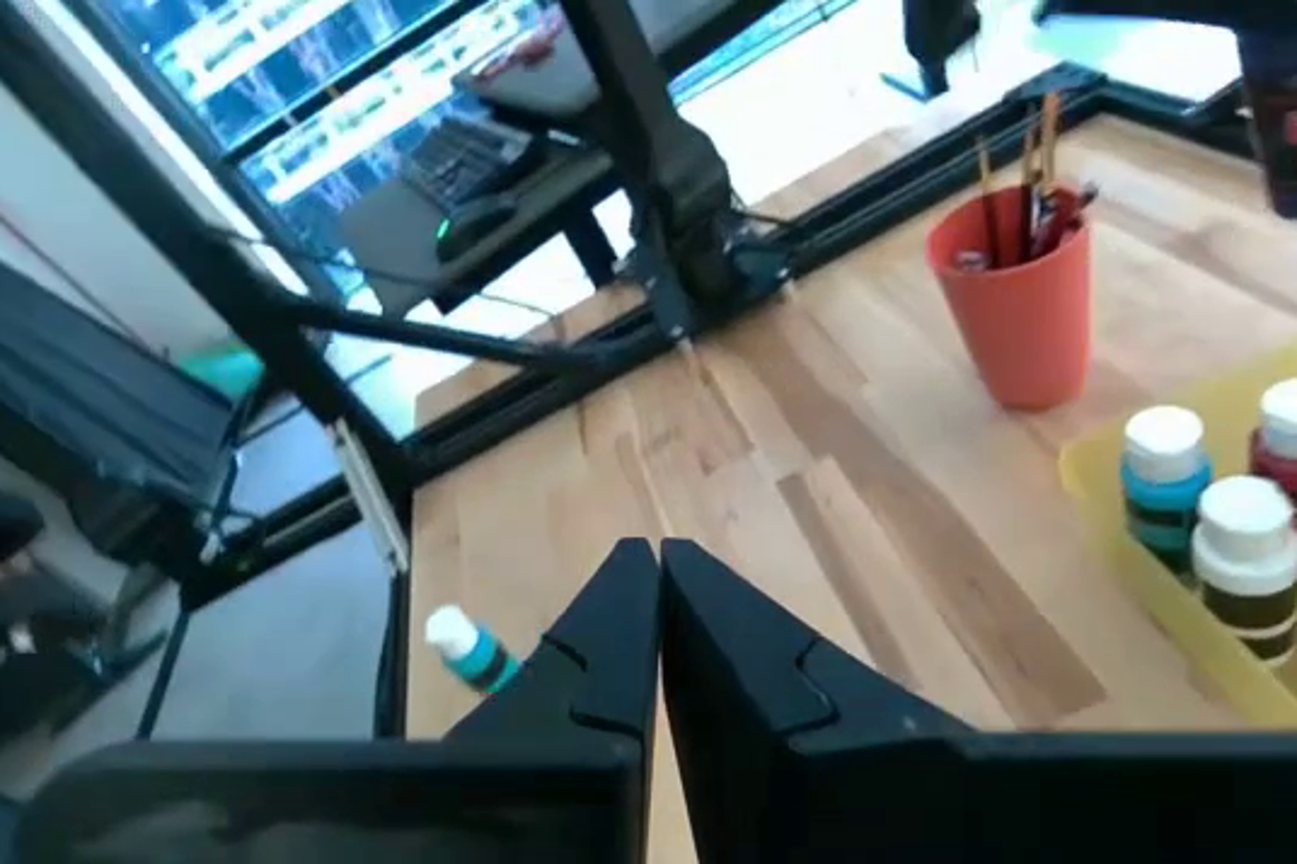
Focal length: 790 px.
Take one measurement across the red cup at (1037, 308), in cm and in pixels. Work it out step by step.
Actual size ≈ 13.1 cm
Endpoints: (989, 201), (1076, 396)
Apparent size = sqrt((1076 - 989)^2 + (396 - 201)^2) = 214 px
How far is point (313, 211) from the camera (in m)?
3.591
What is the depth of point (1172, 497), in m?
0.337
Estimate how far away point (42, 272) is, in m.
3.216
